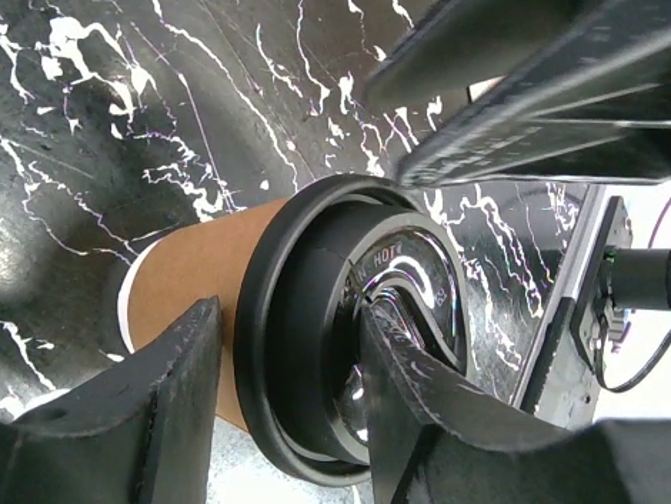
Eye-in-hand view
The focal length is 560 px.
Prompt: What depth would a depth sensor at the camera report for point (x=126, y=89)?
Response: Approx. 20.7 centimeters.

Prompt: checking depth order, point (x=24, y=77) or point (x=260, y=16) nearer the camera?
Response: Point (x=24, y=77).

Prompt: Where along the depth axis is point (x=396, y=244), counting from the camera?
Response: Approx. 15.3 centimeters.

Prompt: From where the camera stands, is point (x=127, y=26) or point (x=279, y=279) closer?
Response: Point (x=279, y=279).

